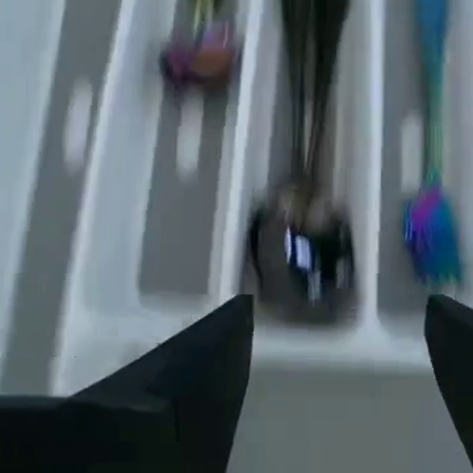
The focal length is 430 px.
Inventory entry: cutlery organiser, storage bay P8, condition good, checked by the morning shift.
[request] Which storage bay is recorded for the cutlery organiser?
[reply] The recorded storage bay is P8.
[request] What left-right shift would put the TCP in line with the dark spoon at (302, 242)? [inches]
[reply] left: 0.2 in
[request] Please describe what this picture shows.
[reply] The picture is a blurry view of a white and grey divided tray holding dark spoons and iridescent, multicoloured utensils, with black gripper fingers in the foreground.
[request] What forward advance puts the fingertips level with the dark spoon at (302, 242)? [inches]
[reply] 3.3 in
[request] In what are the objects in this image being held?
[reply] They are resting in the compartments of a white and grey divided tray.
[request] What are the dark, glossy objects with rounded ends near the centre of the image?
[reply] Dark metallic spoons
